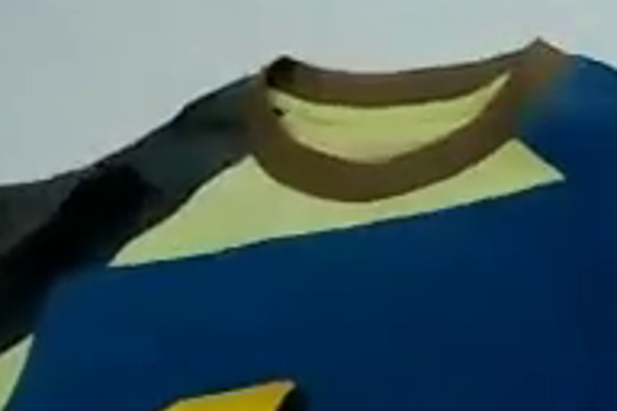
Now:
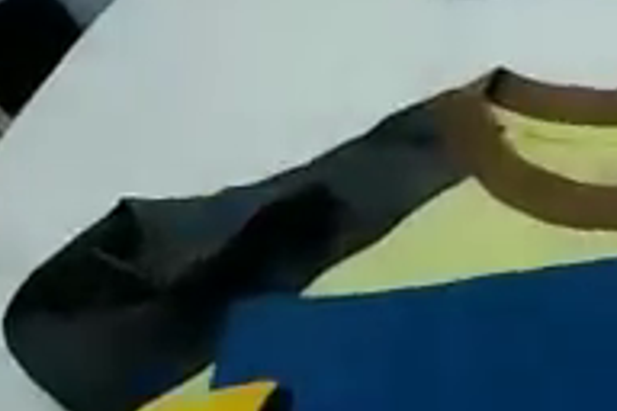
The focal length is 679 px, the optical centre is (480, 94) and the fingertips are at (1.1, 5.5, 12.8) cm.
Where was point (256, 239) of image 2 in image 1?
[73, 215]
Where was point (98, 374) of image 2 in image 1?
out of view
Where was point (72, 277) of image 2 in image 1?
out of view
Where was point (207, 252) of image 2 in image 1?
[32, 228]
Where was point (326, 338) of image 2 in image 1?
[129, 303]
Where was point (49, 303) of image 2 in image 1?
out of view
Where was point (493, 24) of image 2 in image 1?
[294, 17]
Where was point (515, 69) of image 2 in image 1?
[297, 56]
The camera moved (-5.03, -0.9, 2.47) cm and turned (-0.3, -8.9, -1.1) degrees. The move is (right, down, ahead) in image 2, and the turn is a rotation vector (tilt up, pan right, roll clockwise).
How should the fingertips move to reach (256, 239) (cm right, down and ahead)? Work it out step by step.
In image 1: (73, 215)
Lens distortion: too large to triangulate
Estimated depth ≈ 26.5 cm
Right of the camera ≈ -9.3 cm
Down from the camera ≈ 6.0 cm
Offset = (right, down, depth) − fingertips = (-9.3, 6.0, 26.5) − (1.1, 5.5, 12.8) = (-10.4, 0.5, 13.7) cm
Is that point where the fingertips would close? no
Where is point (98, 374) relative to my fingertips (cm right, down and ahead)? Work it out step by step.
In image 1: out of view, so can't triangulate
Estimated depth ≈ 23.5 cm
Right of the camera ≈ -16.1 cm
Down from the camera ≈ 11.8 cm
Offset = (right, down, depth) − fingertips = (-16.1, 11.8, 23.5) − (1.1, 5.5, 12.8) = (-17.2, 6.3, 10.7) cm
Is that point where the fingertips would close? no
